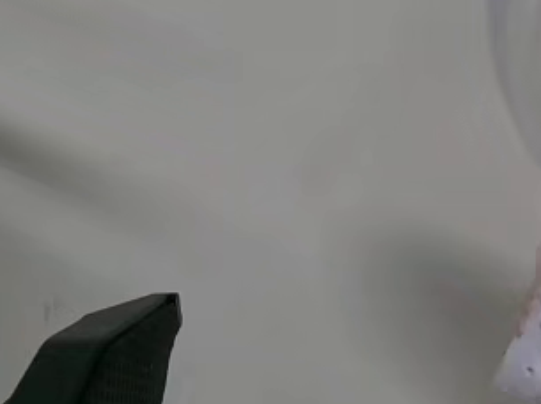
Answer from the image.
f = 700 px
Q1. From where this photo was taken, how far away is pixel 123,316, in centimeters?
A1. 8.9 cm

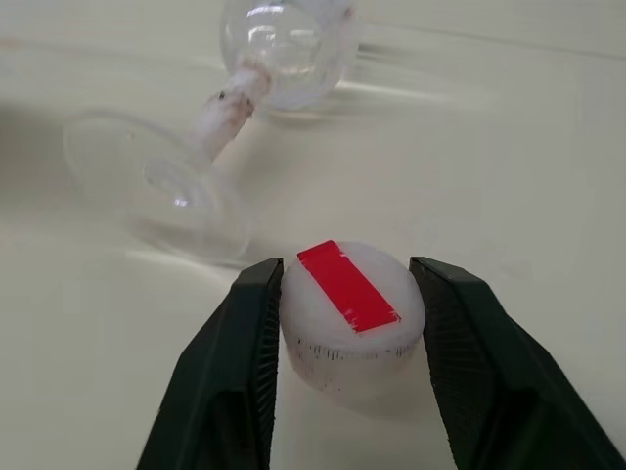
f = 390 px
Q2. From where this photo was taken, how far away is the white cap located at 349,326, in centimeters?
A2. 8.0 cm

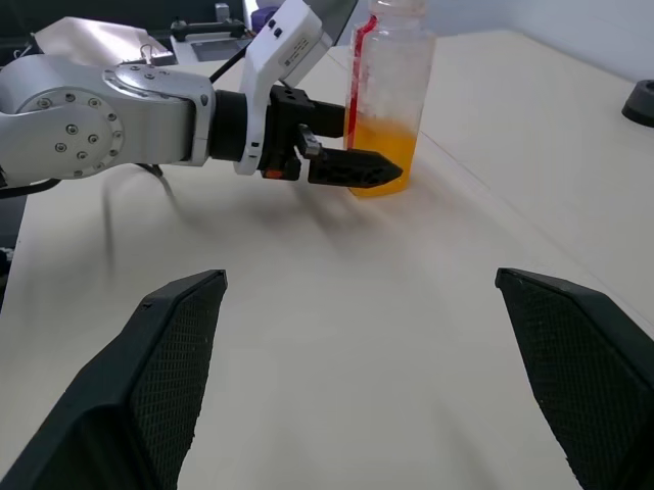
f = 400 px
Q3. From where this photo was taken, how far away is the bottle located at 385,98, in centimeters?
A3. 29.3 cm

